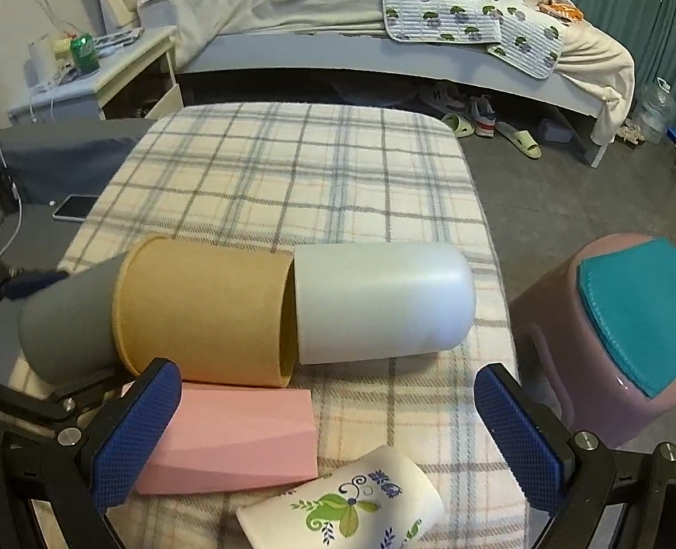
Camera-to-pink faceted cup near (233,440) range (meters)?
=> 0.143 m or so.
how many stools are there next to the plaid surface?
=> There is one stool, on the right.
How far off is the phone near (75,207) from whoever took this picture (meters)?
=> 0.559 m.
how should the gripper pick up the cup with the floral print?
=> Close the jaws gently across its sides so it doesn't get squashed or roll away.
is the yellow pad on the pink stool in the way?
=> The pad on the stool is teal, not yellow.
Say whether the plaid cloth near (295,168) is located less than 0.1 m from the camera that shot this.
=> no
